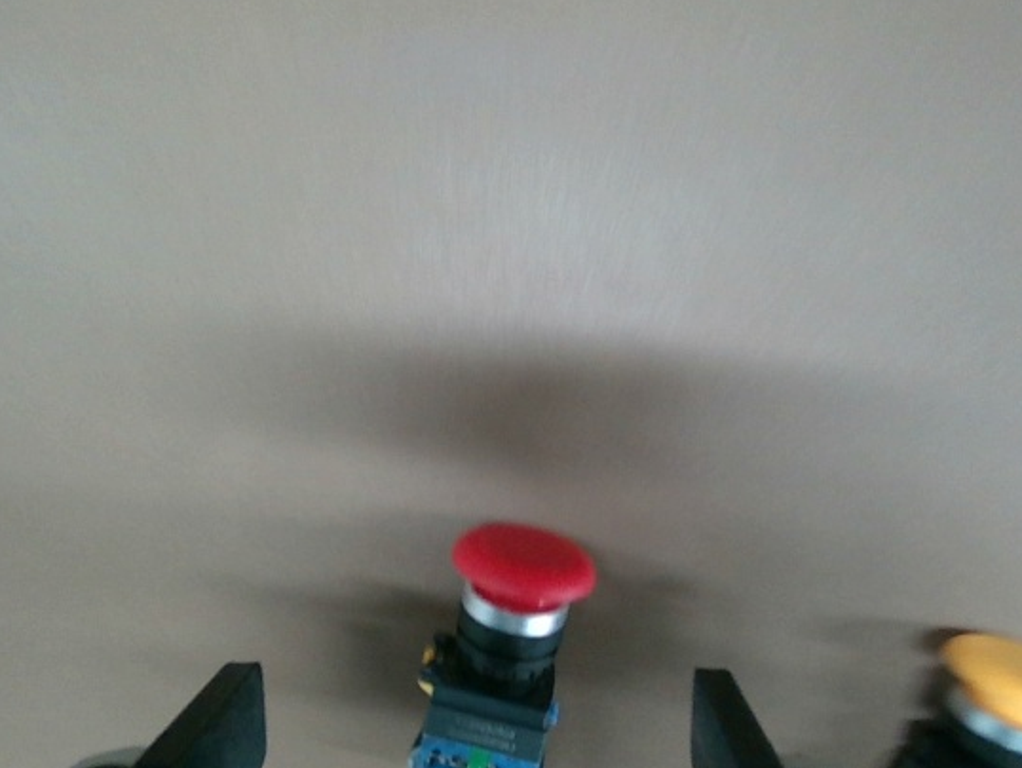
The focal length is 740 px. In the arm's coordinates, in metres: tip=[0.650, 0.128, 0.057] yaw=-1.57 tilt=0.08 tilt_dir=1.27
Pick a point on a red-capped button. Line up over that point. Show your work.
Red-capped button: at (504, 670)
Going straight down, the gripper lands at: (498, 638)
Gap right in the image: about 0.002 m
Gap up in the image: about -0.010 m
Image right, in the arm's axes = (cos(yaw), sin(yaw)) = (cos(-1.57), sin(-1.57)) = (0.001, -1.000)
Image up, in the arm's axes = (-sin(yaw), cos(yaw)) = (1.000, 0.001)
Move = gap right * image right + gap up * image up = 0.002 * (0.001, -1.000) + (-0.010) * (1.000, 0.001) = (-0.010, -0.002) m
New position = tip + move = (0.650, 0.128) + (-0.010, -0.002) = (0.640, 0.126) m
Distance to move = sqrt((-0.010)^2 + (-0.002)^2) = 0.010 m
Lined up before moving (within 0.02 m)? 0.010 < 0.02, so yes
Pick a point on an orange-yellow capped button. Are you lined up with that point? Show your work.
Orange-yellow capped button: at (1015, 700)
Going straight down, the gripper lands at: (498, 638)
Gap right in the image: about 0.134 m
Gap up in the image: about -0.017 m
Image right, in the arm's axes = (cos(yaw), sin(yaw)) = (cos(-1.57), sin(-1.57)) = (0.001, -1.000)
Image up, in the arm's axes = (-sin(yaw), cos(yaw)) = (1.000, 0.001)
Move = gap right * image right + gap up * image up = 0.134 * (0.001, -1.000) + (-0.017) * (1.000, 0.001) = (-0.017, -0.134) m
New position = tip + move = (0.650, 0.128) + (-0.017, -0.134) = (0.633, -0.006) m
Distance to move = sqrt((-0.017)^2 + (-0.134)^2) = 0.135 m
Lined up (within 0.02 m)? 0.135 >= 0.02, so no
